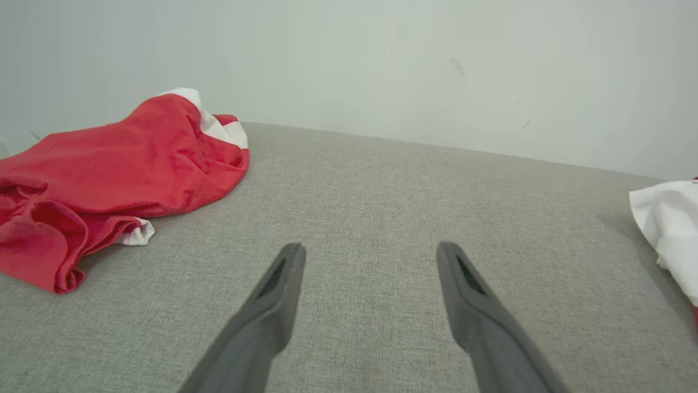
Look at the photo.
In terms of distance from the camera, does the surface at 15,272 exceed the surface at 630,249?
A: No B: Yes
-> A: No
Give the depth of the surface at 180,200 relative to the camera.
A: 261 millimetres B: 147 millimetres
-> A: 261 millimetres
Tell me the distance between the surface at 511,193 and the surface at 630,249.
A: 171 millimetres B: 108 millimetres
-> B: 108 millimetres
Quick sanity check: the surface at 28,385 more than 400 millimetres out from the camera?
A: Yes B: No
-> B: No
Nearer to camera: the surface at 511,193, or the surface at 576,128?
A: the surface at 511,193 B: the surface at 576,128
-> A: the surface at 511,193
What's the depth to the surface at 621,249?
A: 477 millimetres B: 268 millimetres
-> B: 268 millimetres
